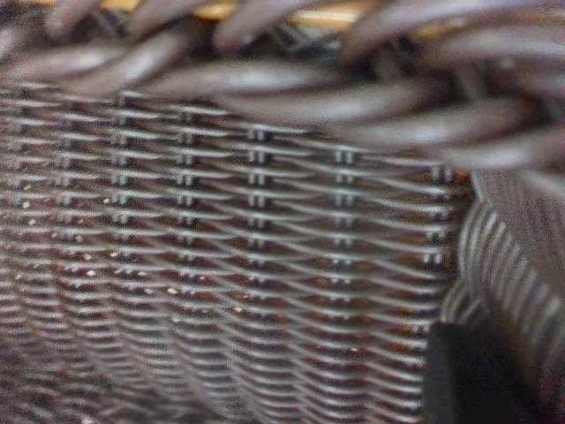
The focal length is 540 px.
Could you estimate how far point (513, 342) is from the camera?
0.394ft

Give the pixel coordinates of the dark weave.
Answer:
[221, 247]

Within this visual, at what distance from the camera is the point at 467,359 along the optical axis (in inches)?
4.11

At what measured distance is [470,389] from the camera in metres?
0.10

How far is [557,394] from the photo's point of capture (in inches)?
4.23

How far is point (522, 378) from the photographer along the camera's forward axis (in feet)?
0.39

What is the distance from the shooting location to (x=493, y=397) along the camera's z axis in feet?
0.30

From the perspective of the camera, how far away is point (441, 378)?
4.20 inches

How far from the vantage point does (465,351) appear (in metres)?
0.11
